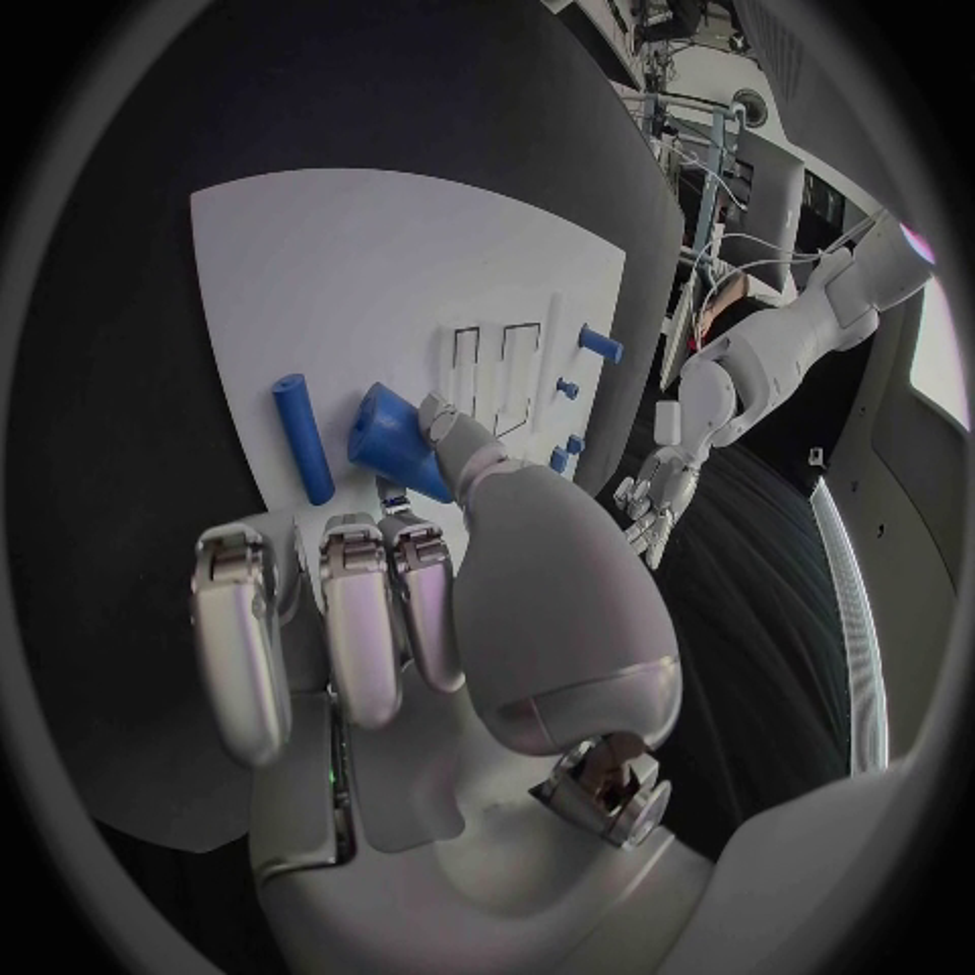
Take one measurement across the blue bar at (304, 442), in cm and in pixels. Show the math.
Physical size ≈ 5.1 cm
Edges: (286, 378), (321, 503)
Size in the image = √((321 - 286)² + (503 - 378)²) = 130 px
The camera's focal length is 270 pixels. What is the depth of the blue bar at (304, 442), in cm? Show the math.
Distance from the camera = focal length · physical size / size in the image = 270 · 5.1 / 130 = 10.6 cm
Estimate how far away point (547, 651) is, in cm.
5.1
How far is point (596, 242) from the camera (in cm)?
22.3
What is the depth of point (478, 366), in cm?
18.2
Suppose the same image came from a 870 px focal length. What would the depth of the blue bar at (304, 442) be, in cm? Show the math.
Distance from the camera = focal length · physical size / size in the image = 870 · 5.1 / 130 = 34.1 cm
